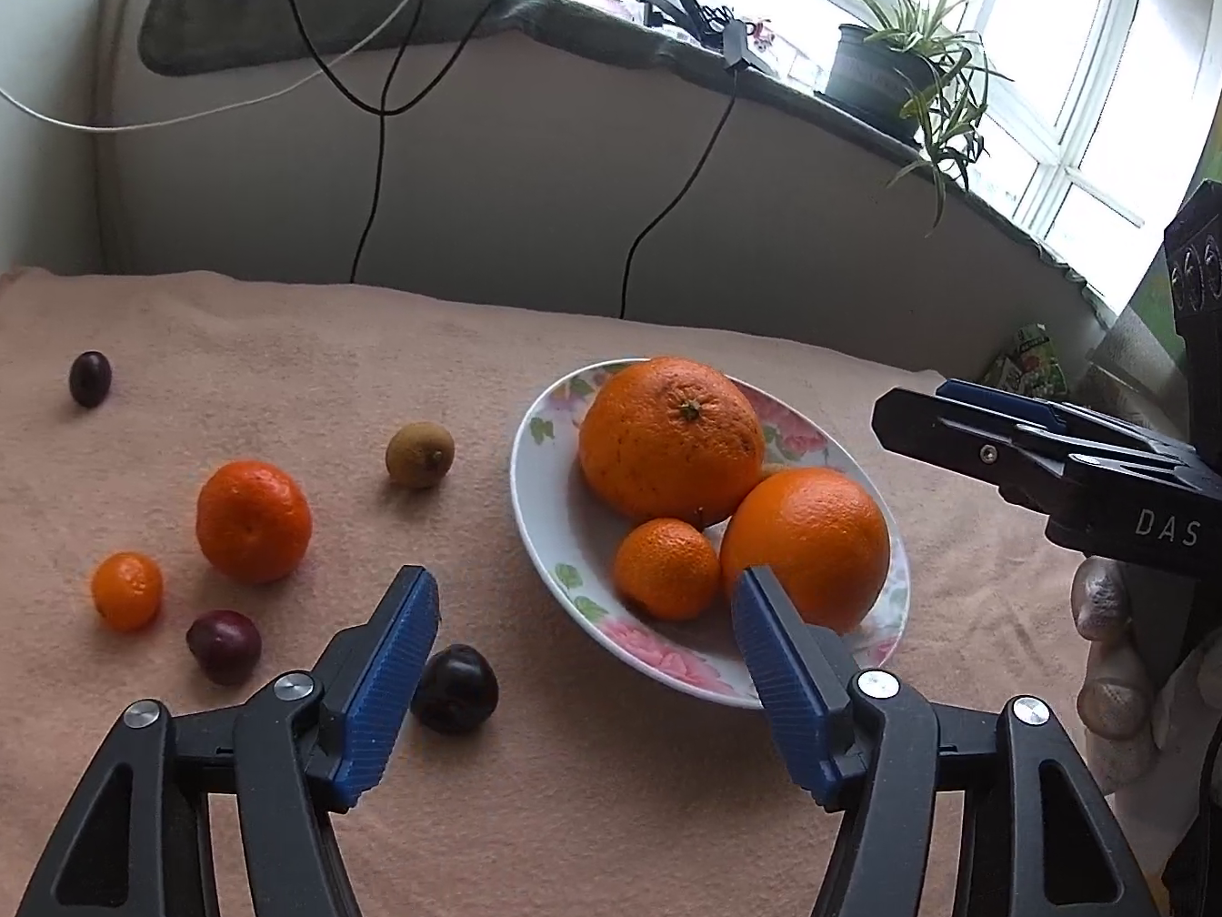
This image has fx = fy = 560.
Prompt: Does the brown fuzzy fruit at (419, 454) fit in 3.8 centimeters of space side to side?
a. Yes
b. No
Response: a

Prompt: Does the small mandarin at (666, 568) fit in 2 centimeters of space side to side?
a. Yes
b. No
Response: b

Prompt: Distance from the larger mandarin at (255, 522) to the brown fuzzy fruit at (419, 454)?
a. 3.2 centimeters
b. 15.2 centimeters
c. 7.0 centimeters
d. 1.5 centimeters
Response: c

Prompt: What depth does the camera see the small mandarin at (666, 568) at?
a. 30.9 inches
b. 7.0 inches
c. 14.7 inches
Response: b

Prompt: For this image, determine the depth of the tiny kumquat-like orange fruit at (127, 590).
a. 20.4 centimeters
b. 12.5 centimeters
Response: b

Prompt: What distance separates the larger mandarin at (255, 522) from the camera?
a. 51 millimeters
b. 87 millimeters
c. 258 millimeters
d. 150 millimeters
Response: d

